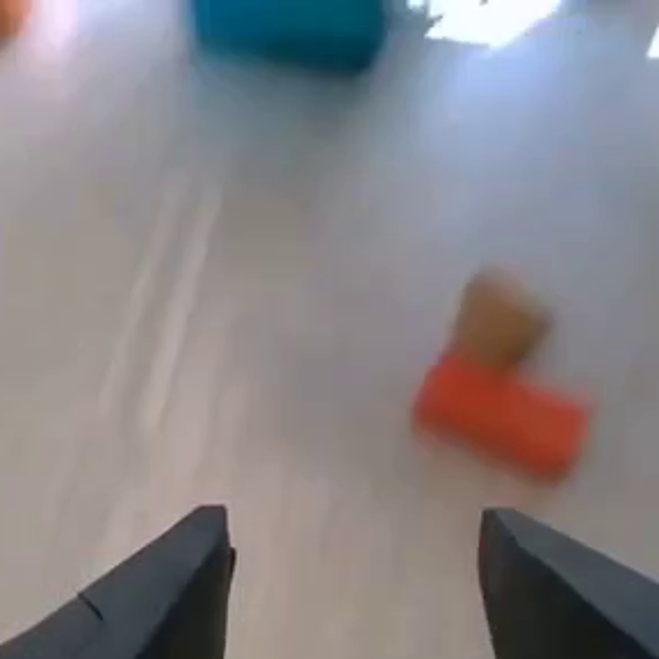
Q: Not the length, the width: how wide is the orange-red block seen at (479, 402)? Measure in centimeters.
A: 3.2 centimeters.
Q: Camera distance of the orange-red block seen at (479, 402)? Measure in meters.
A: 0.278 meters.
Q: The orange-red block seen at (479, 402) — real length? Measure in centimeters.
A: 6.1 centimeters.
